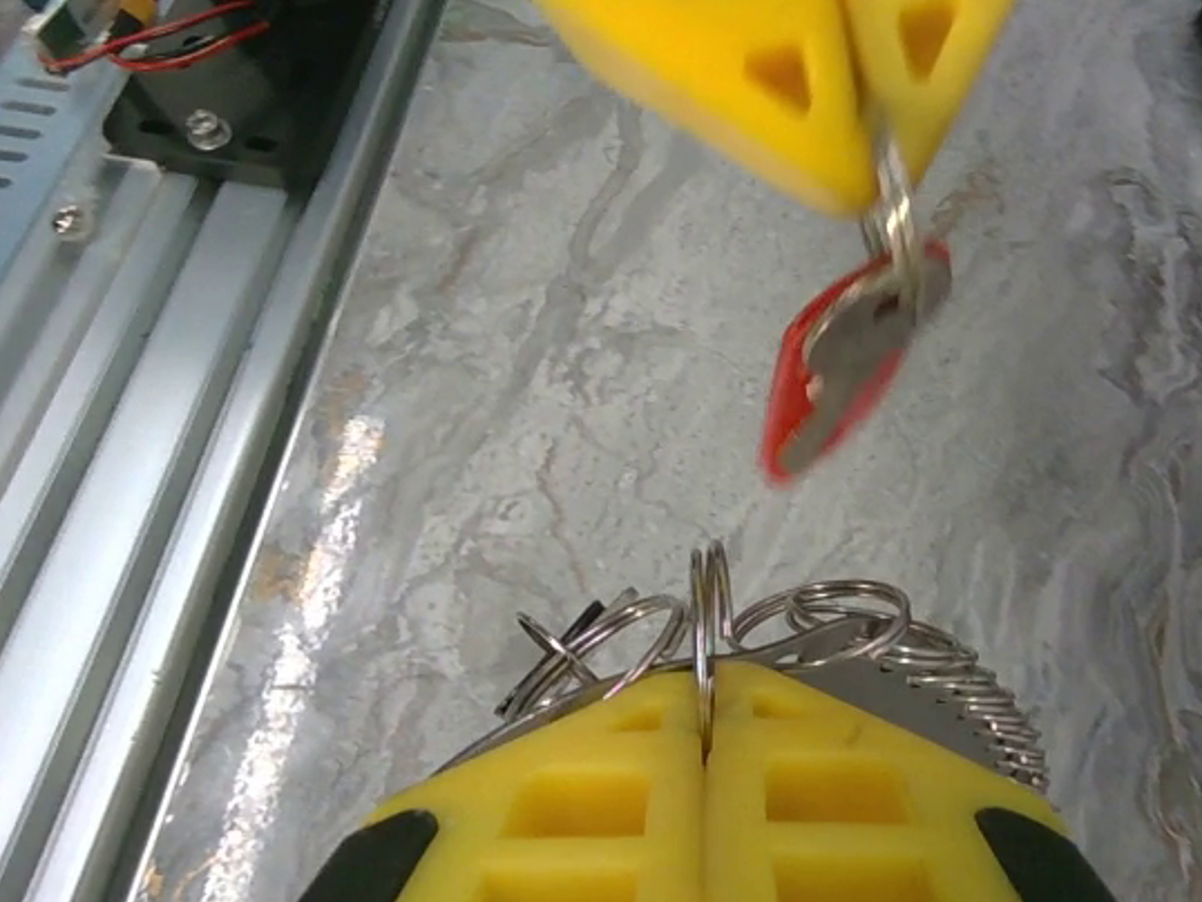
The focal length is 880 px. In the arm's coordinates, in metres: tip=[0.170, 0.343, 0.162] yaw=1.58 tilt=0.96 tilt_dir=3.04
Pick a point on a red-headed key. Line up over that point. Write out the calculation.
Red-headed key: pixel (845, 367)
Going straight down, the gripper lands at: (615, 806)
Gap right in the picture ≈ 0.013 m
Gap up in the picture ≈ 0.033 m
Picture right, in the arm's axes = (cos(yaw), sin(yaw)) = (cos(1.58), sin(1.58)) = (-0.009, 1.000)
Picture up, in the arm's axes = (-sin(yaw), cos(yaw)) = (-1.000, -0.009)
Move = gap right × picture right + gap up × picture up = 0.013 × (-0.009, 1.000) + 0.033 × (-1.000, -0.009) = (-0.033, 0.013) m
New position = tip + move = (0.170, 0.343) + (-0.033, 0.013) = (0.137, 0.356) m
Length of the move = √((-0.033)² + 0.013²) = 0.035 m
Lined up before moving (within 0.02 m)? 0.035 ≥ 0.02, so no
